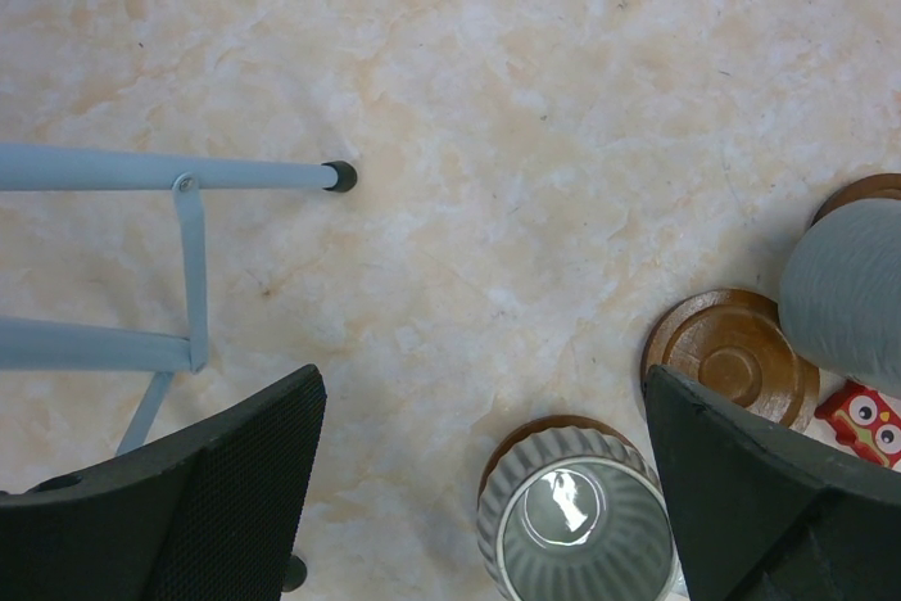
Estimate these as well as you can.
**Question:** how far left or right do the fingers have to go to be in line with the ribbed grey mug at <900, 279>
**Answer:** right: 186 millimeters

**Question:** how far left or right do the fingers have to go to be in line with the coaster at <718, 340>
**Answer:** right: 147 millimeters

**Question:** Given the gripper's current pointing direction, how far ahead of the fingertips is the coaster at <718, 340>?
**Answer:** 127 millimeters

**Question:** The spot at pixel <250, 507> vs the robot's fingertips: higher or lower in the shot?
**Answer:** lower

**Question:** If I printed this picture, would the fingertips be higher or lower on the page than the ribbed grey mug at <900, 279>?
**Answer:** lower

